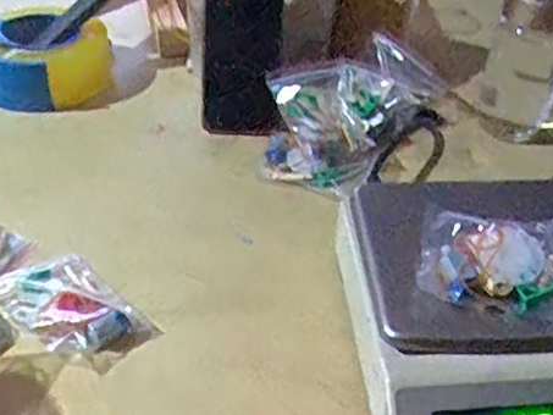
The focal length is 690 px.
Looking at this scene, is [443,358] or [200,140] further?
[200,140]

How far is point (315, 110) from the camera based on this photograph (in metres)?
0.656

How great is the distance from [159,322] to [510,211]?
263mm

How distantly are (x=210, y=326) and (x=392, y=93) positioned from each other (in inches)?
12.82

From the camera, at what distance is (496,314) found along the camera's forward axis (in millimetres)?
434

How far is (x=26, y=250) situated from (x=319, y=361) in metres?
0.253

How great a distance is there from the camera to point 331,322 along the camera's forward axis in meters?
0.514

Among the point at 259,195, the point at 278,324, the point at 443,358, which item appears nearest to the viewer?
the point at 443,358

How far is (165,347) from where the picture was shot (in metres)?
0.495

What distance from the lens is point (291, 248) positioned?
576mm

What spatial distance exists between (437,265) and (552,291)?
0.073m

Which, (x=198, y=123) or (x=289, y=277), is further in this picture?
(x=198, y=123)

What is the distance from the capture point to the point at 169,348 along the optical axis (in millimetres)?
494

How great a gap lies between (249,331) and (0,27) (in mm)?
445

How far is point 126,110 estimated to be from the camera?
2.318 feet

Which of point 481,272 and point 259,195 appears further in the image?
point 259,195

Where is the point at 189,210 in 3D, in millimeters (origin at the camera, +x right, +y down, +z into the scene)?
(-76, 3, 607)

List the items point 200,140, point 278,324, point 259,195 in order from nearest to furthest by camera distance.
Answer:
1. point 278,324
2. point 259,195
3. point 200,140

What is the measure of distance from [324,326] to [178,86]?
0.361 metres

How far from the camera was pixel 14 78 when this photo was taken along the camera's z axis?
705mm

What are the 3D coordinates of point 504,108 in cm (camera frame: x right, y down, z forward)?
(25.0, -10.9, 74.8)

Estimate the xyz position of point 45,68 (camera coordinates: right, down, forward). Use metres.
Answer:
(-0.230, -0.138, 0.696)

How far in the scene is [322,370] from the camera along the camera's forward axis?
48.4 cm
